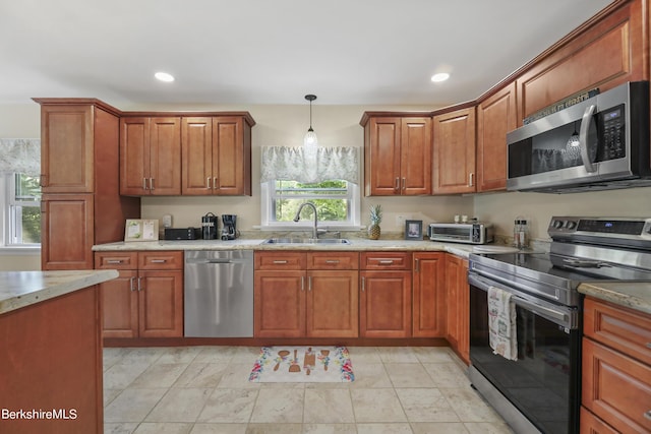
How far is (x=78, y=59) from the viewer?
234cm

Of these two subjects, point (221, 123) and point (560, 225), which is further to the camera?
point (221, 123)

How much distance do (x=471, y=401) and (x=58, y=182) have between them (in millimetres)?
3672

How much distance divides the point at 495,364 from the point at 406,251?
106 cm

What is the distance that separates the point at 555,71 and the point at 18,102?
4.96m

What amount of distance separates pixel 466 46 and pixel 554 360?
6.93 feet

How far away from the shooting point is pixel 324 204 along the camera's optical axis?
11.0 ft

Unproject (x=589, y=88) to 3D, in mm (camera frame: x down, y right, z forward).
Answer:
(-677, 1395, 1534)

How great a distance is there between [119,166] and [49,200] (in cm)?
62

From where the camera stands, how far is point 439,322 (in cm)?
257

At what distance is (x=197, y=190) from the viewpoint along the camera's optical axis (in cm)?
291

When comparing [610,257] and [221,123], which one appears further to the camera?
[221,123]

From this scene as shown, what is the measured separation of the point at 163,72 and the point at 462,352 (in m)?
3.40

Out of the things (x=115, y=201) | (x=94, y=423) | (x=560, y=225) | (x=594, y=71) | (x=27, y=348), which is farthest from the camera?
(x=115, y=201)

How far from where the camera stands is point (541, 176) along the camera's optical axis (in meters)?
1.73

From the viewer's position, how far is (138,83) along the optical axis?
274 cm

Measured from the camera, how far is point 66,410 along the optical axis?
106cm

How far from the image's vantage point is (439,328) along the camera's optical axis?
8.45ft

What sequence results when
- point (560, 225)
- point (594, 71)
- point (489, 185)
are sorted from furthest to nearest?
1. point (489, 185)
2. point (560, 225)
3. point (594, 71)

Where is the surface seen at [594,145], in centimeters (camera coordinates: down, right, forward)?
(-34, 129, 139)

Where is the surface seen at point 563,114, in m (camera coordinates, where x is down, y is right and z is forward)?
(-0.55, 1.28, 1.56)

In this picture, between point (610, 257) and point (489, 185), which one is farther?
point (489, 185)

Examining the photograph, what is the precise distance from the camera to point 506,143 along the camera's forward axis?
217 cm
